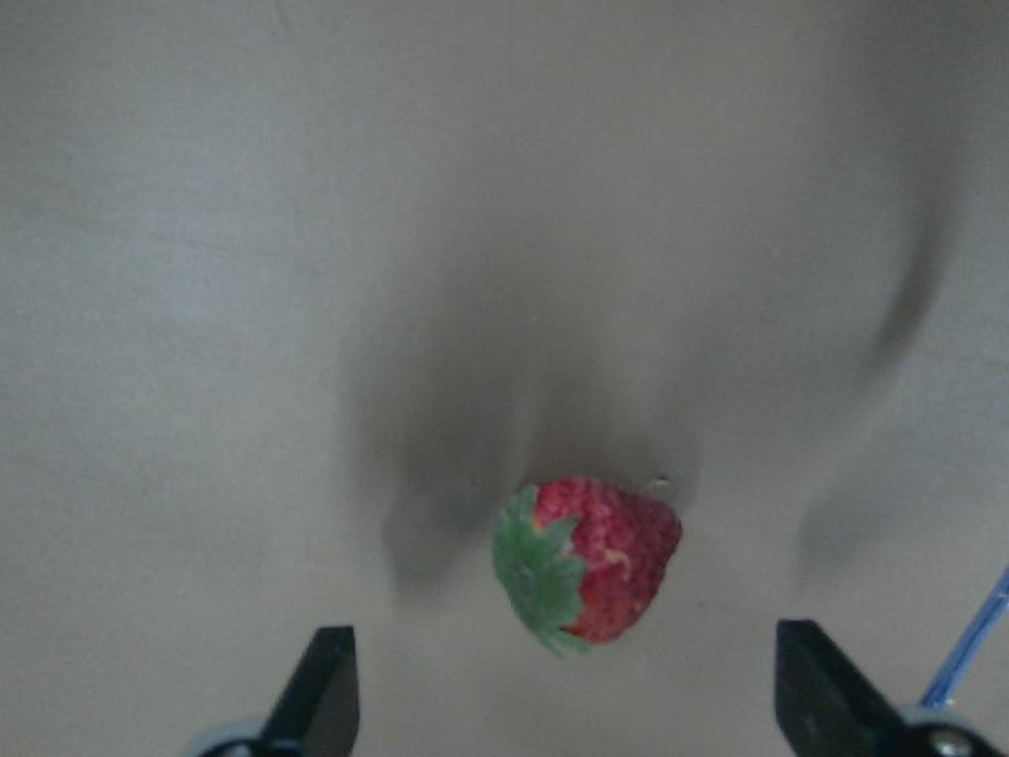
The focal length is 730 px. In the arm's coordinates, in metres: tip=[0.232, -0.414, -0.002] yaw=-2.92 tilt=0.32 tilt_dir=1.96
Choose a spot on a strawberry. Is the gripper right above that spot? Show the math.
Strawberry: pixel (584, 548)
Going straight down, the gripper lands at: (562, 644)
Gap right in the picture ≈ 0.002 m
Gap up in the picture ≈ 0.039 m
Picture right, in the arm's axes = (cos(yaw), sin(yaw)) = (cos(-2.92), sin(-2.92)) = (-0.976, -0.220)
Picture up, in the arm's axes = (-sin(yaw), cos(yaw)) = (0.220, -0.976)
Move = gap right * picture right + gap up * picture up = 0.002 * (-0.976, -0.220) + 0.039 * (0.220, -0.976) = (0.007, -0.039) m
New position = tip + move = (0.232, -0.414) + (0.007, -0.039) = (0.239, -0.453) m
Length of the move = sqrt(0.007^2 + (-0.039)^2) = 0.040 m
Lined up (within 0.02 m)? 0.040 >= 0.02, so no
